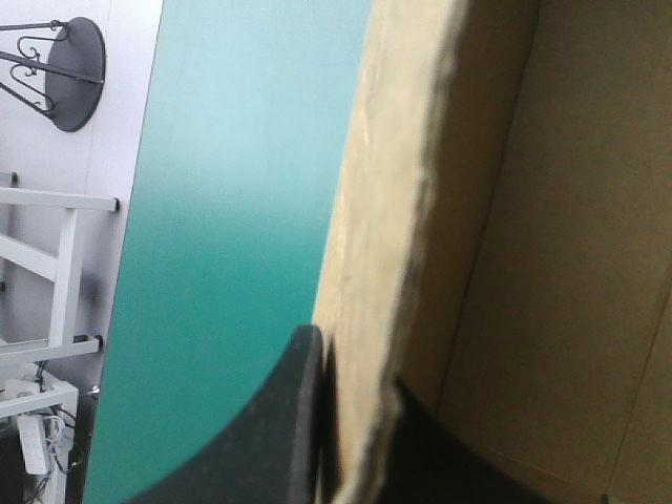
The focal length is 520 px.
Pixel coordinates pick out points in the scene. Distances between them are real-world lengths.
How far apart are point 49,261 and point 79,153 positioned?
558mm

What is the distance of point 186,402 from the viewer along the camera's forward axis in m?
0.530

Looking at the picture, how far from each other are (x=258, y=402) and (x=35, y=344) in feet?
8.262

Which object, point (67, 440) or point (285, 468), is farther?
point (67, 440)

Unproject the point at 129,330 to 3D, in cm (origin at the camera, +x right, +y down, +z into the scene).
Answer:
(-23.2, 12.0, 60.1)

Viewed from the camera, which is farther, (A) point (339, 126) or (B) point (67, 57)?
(B) point (67, 57)

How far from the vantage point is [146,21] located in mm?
2297

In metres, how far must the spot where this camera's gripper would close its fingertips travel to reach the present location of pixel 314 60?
0.369

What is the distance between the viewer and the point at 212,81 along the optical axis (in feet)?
1.736

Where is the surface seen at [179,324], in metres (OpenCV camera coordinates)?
(-0.160, 0.104, 0.544)

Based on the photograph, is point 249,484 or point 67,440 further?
point 67,440

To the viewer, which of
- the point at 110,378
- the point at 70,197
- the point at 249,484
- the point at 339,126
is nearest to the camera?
the point at 249,484

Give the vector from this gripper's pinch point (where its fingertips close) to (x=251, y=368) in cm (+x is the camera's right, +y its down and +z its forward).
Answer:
(-7.5, 9.8, 35.5)

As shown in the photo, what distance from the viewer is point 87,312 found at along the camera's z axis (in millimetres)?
2412

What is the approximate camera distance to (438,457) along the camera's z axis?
0.225 ft

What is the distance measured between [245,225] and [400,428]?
425 mm

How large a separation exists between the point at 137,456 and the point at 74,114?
2.444 meters

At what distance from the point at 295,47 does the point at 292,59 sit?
0.40 inches

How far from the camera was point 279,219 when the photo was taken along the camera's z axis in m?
0.463

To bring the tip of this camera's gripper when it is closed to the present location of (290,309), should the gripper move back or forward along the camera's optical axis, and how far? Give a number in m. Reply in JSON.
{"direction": "forward", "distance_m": 0.330}

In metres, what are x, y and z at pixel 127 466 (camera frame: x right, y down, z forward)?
(-0.229, 0.270, 0.587)

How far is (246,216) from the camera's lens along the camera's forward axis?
0.490m

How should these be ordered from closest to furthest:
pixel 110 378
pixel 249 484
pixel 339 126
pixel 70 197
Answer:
pixel 249 484 < pixel 339 126 < pixel 110 378 < pixel 70 197

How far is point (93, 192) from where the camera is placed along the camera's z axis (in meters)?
2.489

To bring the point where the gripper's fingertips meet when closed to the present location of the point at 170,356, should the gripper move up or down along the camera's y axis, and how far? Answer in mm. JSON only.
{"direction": "down", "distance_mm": 106}

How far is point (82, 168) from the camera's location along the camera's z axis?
8.443ft

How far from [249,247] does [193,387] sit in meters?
0.161
